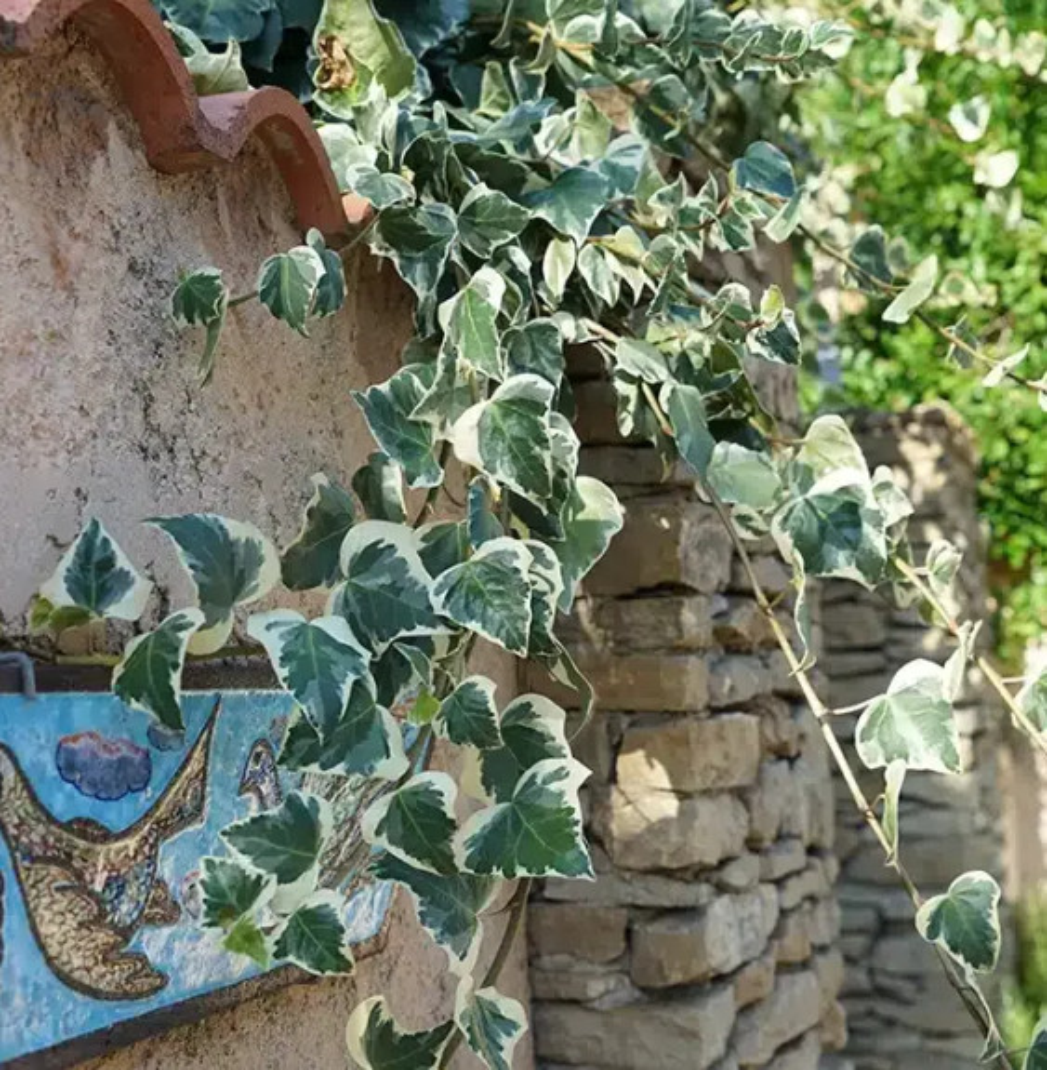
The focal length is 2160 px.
How far away does the green ivy leaf near column 222, row 568 sit from the point where this was shot?
[A] 6.24 meters
[B] 1.60 meters
[C] 3.16 meters
[D] 12.30 meters
Answer:
[B]
which of the stone block near column 670, row 829 and the spot at pixel column 159, row 843 does the camera see from farther away
[A] the stone block near column 670, row 829
[B] the spot at pixel column 159, row 843
Answer:
[A]
So how far away from us is the spot at pixel column 250, row 363 in this picture?
[A] 3.32 meters
[B] 1.83 meters
Answer:
[B]
Which is further into the scene, the spot at pixel column 421, row 13 or the spot at pixel column 138, row 53?
[A] the spot at pixel column 421, row 13
[B] the spot at pixel column 138, row 53
Answer:
[A]
